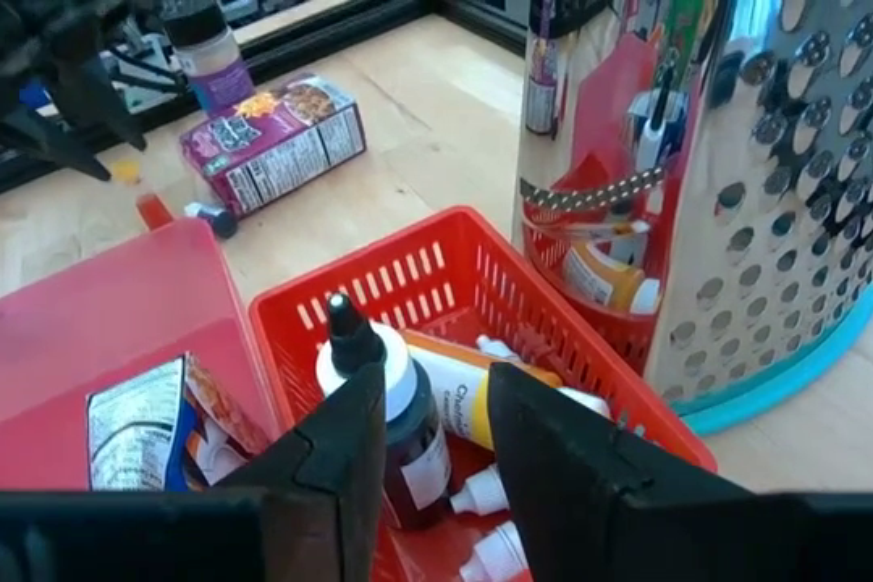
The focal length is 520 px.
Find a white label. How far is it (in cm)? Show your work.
Position in the image: (595, 288)
Endpoints: (564, 258), (609, 301)
Apparent size = √((609 − 564)² + (301 − 258)²) = 62 px
Physical size ≈ 2.1 cm
Depth = focal length × physical size / apparent size = 520 × 2.1 / 62 = 17.6 cm
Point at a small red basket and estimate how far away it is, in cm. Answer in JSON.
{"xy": [440, 280], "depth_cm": 25.5}
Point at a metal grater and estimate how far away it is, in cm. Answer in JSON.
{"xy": [786, 62], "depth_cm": 11.3}
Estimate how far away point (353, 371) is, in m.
0.14
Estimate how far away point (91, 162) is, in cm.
31.0
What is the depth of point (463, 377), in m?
0.19
